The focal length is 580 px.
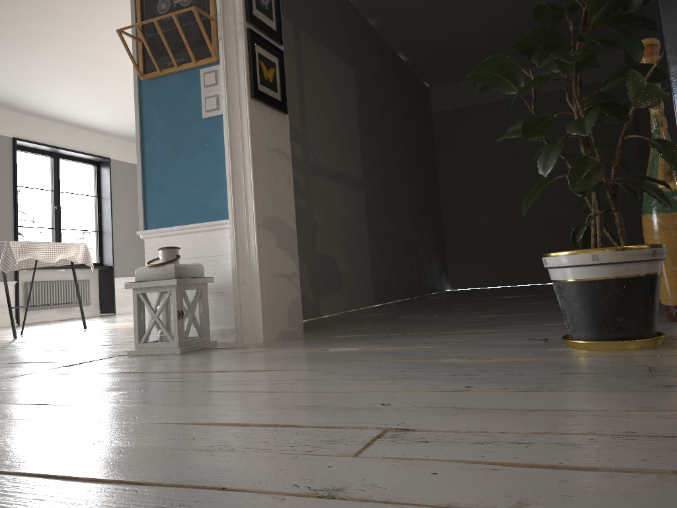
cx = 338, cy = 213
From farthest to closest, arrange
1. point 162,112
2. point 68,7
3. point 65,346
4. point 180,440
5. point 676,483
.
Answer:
point 68,7
point 65,346
point 162,112
point 180,440
point 676,483

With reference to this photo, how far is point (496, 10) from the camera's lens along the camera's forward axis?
6.29 meters

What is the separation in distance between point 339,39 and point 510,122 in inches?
148

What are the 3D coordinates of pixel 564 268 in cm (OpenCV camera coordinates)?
(68, 16, 175)

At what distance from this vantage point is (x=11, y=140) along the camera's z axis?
8.26 meters

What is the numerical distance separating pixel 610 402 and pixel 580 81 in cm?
117

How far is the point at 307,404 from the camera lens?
1272 millimetres

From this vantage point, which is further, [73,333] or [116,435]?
[73,333]

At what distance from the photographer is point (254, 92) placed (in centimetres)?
286

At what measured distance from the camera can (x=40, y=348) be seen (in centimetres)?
341

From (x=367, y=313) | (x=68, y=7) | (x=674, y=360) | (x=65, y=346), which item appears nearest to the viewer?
(x=674, y=360)

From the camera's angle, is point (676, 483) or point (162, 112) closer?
point (676, 483)

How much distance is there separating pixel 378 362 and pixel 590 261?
2.29 feet

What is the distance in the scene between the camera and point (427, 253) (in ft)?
24.6

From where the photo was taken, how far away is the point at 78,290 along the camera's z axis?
17.6 feet

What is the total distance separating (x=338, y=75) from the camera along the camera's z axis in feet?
17.2

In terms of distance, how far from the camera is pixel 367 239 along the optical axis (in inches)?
216

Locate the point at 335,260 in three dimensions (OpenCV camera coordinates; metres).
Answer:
(-0.02, 0.38, 4.71)

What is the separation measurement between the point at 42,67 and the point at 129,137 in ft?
11.0

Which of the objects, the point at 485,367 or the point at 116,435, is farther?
the point at 485,367

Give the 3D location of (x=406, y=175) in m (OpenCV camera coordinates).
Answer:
(0.81, -0.46, 6.99)

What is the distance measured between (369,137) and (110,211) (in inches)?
227

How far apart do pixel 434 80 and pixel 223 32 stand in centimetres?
593
